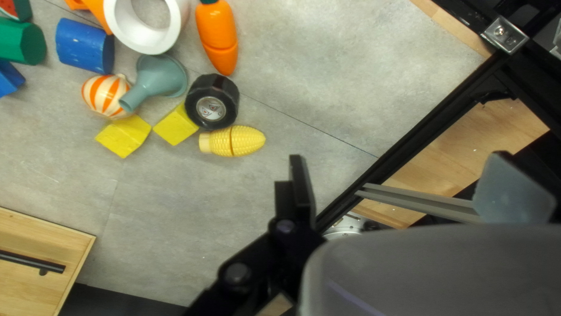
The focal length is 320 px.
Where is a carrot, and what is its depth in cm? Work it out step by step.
Position in the image: (218, 38)
Opposite edges: (201, 41), (236, 34)
Apparent span = √((236 − 201)² + (41 − 34)²) = 36 px
Physical span ≈ 3.3 cm
Distance = focal length × physical span / apparent span = 320 × 3.3 / 36 = 29.3 cm
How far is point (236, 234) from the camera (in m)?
0.562
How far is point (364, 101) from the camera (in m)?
0.362
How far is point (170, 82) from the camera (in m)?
0.332
